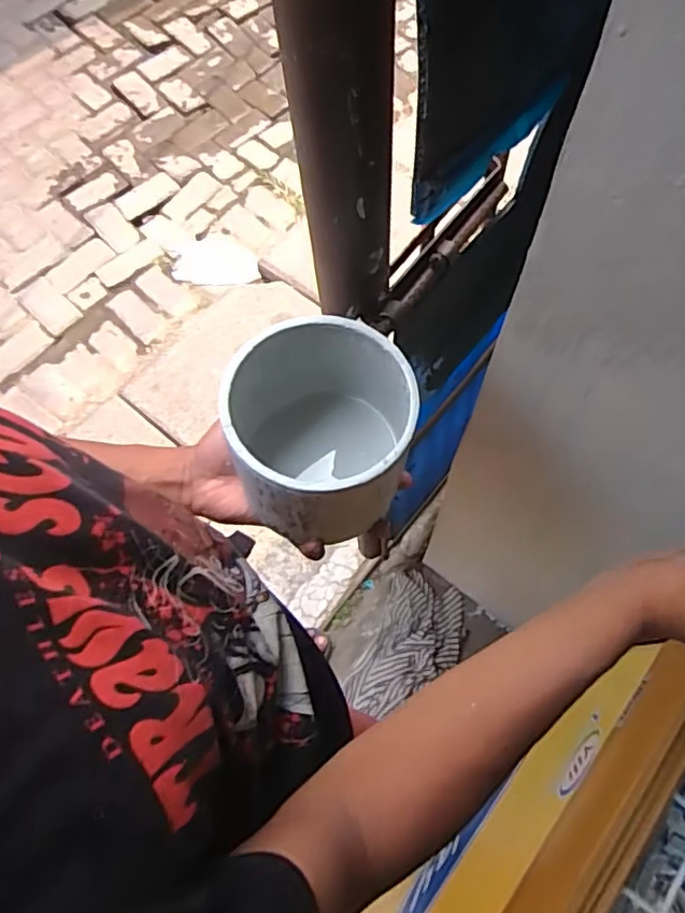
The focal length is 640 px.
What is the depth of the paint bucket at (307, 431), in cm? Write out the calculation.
Endpoints: (324, 315), (324, 546)
Actual span ≈ 16.7 cm
Apparent span = 546 - 315 = 231 px
Depth = focal length * actual span / apparent span = 640 * 16.7 / 231 = 46.3 cm
